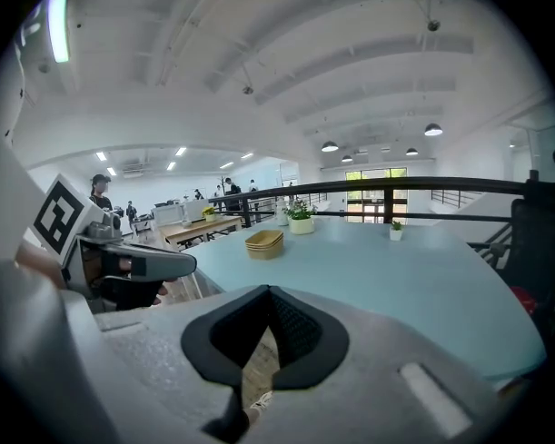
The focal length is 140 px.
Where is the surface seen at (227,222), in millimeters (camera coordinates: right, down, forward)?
(-515, 2, 1359)

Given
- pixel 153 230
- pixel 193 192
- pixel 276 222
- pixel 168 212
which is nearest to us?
pixel 276 222

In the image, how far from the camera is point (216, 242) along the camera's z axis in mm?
693

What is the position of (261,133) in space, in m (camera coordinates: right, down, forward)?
(-0.471, -2.630, 3.617)

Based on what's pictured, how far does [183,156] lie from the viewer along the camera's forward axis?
13.830ft

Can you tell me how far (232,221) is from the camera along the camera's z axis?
4.641ft

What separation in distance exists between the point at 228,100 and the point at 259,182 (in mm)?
3668

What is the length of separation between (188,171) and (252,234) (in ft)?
17.82

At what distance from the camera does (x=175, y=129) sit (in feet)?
5.83

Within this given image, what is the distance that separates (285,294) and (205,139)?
3.19 meters

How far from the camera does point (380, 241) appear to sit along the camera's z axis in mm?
491

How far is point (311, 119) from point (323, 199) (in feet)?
11.84

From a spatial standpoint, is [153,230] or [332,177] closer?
[153,230]

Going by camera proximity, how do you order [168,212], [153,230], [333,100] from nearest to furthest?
[168,212], [333,100], [153,230]

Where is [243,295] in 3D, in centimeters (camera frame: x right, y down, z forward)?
(-2.3, 5.3, 9.0)

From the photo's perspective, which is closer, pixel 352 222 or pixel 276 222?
pixel 352 222

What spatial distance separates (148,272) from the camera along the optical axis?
0.10 m

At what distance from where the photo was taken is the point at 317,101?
306.9cm

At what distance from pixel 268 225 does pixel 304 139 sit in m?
5.93

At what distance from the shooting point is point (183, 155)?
4.21m

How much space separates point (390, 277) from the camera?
284 millimetres

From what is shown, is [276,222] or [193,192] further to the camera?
[193,192]

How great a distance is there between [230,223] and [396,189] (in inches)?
57.18
